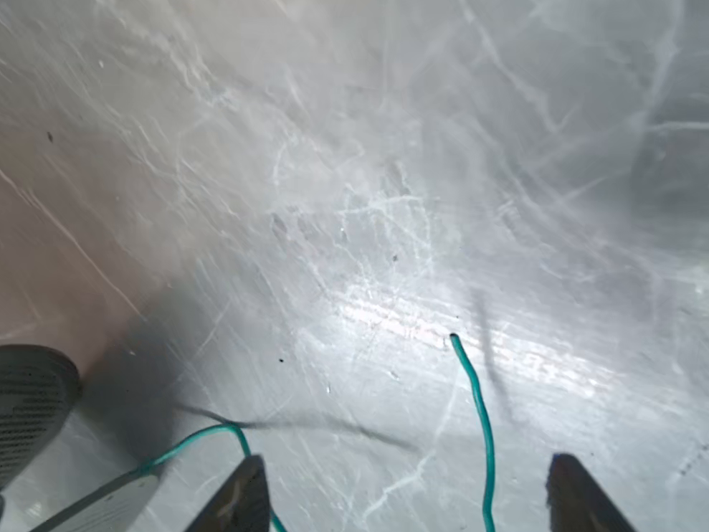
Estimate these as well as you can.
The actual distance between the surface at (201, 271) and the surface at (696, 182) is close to 0.18 m.
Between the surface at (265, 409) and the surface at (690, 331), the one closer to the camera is the surface at (690, 331).
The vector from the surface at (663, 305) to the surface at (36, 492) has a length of 0.36 m.
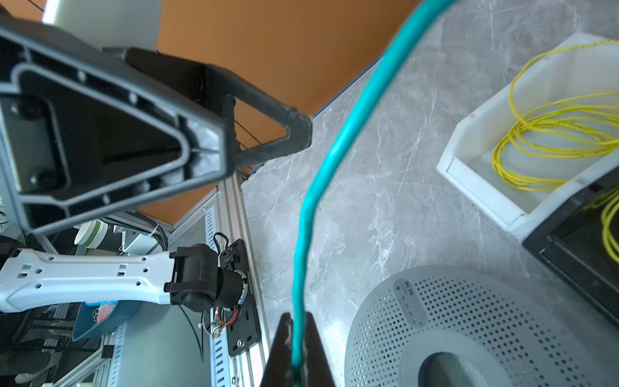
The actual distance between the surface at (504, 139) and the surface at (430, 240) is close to 0.16 m.
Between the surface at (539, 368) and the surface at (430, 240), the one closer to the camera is the surface at (539, 368).
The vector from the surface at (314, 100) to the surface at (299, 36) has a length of 0.14 m.
